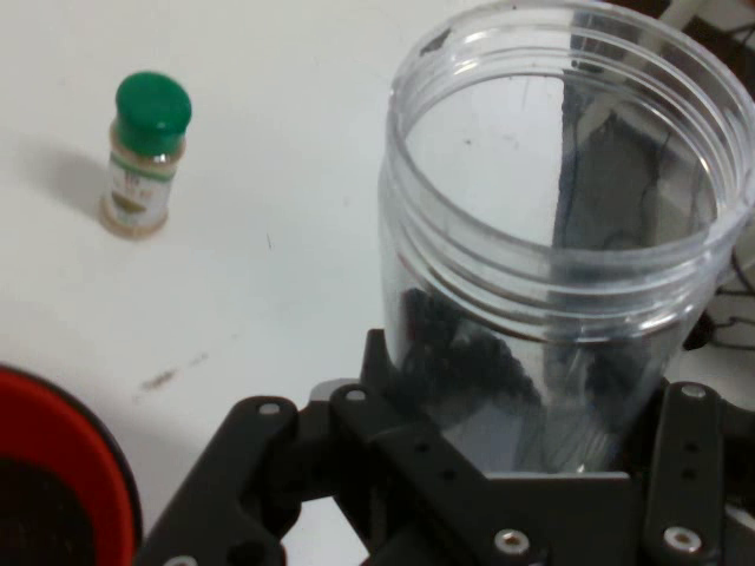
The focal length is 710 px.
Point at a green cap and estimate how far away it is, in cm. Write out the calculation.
Position in the image: (153, 105)
Edge pixels: (153, 72), (153, 155)
Size in the image = 155 − 72 = 83 px
Physical size ≈ 4.1 cm
Depth = focal length × physical size ÷ size in the image = 710 × 4.1 ÷ 83 = 35.1 cm
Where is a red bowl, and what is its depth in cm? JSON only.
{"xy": [51, 433], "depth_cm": 31.8}
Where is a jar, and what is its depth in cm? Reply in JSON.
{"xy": [148, 144], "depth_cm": 36.0}
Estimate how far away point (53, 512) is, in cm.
32.3
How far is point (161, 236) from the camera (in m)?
0.437
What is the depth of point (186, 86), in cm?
50.1
